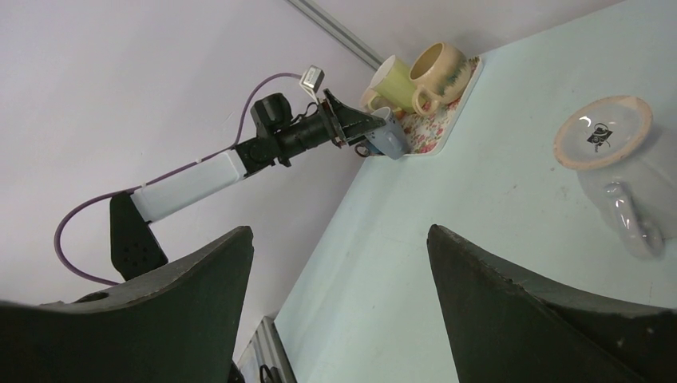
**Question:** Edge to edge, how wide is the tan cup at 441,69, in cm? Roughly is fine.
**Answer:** 10 cm.

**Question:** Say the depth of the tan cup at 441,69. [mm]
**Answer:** 585 mm.

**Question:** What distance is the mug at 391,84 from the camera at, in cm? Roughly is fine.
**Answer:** 70 cm.

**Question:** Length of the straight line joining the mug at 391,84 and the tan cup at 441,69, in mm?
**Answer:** 134 mm.

